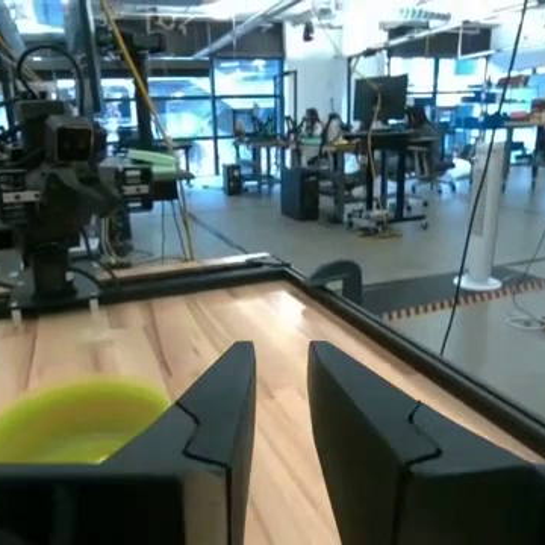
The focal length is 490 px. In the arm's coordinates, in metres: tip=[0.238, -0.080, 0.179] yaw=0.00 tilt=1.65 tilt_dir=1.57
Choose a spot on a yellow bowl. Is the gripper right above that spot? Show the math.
Yellow bowl: pixel (65, 426)
Spot straight below the gripper: below the picture
Error right in the picture ≈ -0.140 m
Error up in the picture ≈ 0.206 m
Picture right, in the arm's axes = (cos(yaw), sin(yaw)) = (cos(0.00), sin(0.00)) = (1.000, 0.000)
Picture up, in the arm's axes = (-sin(yaw), cos(yaw)) = (0.000, 1.000)
Move = error right × picture right + error up × picture up = -0.140 × (1.000, 0.000) + 0.206 × (0.000, 1.000) = (-0.140, 0.206) m
New position = tip + move = (0.238, -0.080) + (-0.140, 0.206) = (0.098, 0.126) m
Length of the move = √((-0.140)² + 0.206²) = 0.249 m
Lined up (within 0.02 m)? 0.249 ≥ 0.02, so no
